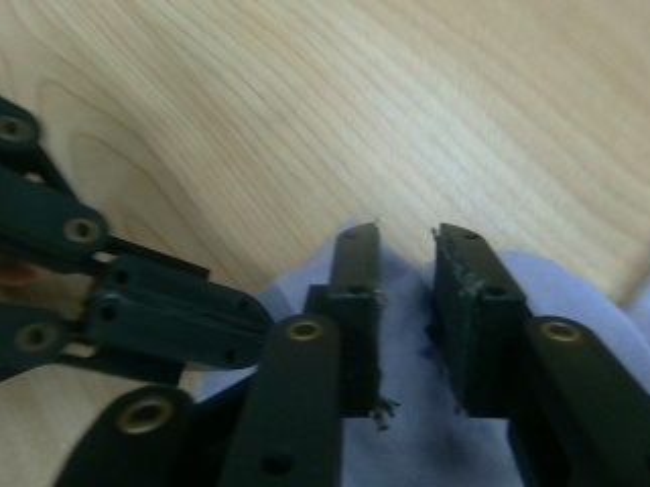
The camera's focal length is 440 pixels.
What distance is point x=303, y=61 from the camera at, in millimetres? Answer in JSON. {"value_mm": 155}
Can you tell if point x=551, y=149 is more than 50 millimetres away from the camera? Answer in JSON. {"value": true}
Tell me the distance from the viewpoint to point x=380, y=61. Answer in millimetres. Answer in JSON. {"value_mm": 151}
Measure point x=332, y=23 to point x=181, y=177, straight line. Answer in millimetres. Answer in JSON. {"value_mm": 77}
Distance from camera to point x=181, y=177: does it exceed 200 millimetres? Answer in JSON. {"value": false}
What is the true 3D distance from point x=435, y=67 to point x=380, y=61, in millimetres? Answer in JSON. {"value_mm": 19}
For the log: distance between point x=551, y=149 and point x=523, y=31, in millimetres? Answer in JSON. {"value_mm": 47}
